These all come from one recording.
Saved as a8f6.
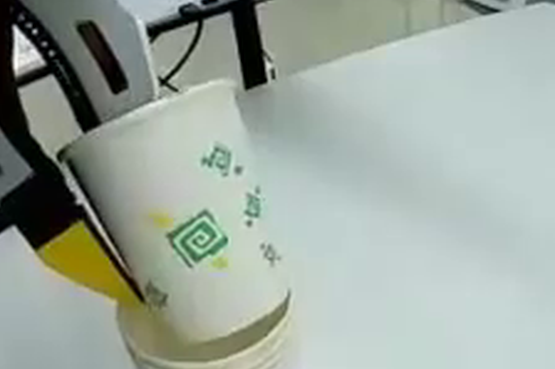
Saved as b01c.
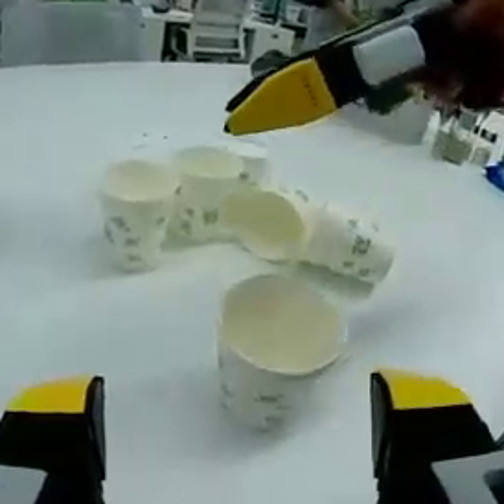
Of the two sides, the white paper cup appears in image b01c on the left.
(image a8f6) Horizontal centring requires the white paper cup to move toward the right.
